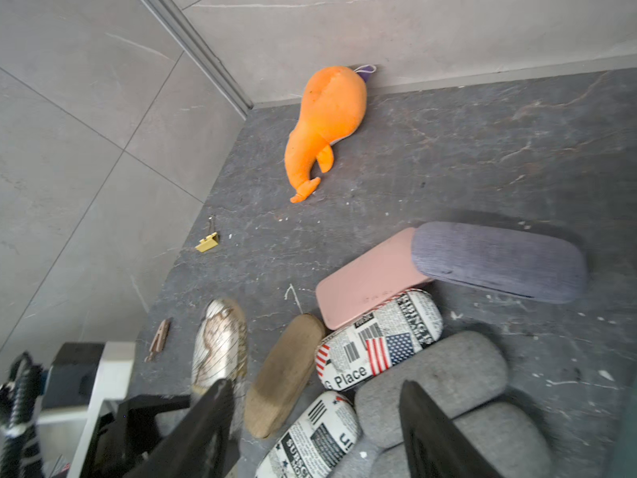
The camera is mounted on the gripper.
How far is point x=63, y=44 from me, looking through this camera? Use a full sentence.
=> The distance from the camera to point x=63, y=44 is 47.3 cm.
Taking depth into account, what's the distance between the orange plush toy at pixel x=331, y=112 and point x=581, y=68? Use a full sentence.
=> The distance of the orange plush toy at pixel x=331, y=112 from point x=581, y=68 is about 33.6 cm.
Along the viewing direction, how far away is the orange plush toy at pixel x=331, y=112? Use a full sentence.
=> The camera is separated from the orange plush toy at pixel x=331, y=112 by 44.6 cm.
Work out how far point x=438, y=159 is from the camera's viewpoint. Use a full sentence.
=> The depth of point x=438, y=159 is 39.7 cm.
Depth of point x=312, y=332 from the viewer? Use a full sentence.
=> From where the picture was taken, point x=312, y=332 is about 35.8 cm away.
Under 25 cm from the camera, point x=20, y=190? Write 1 for yes and 0 for no.
=> 0
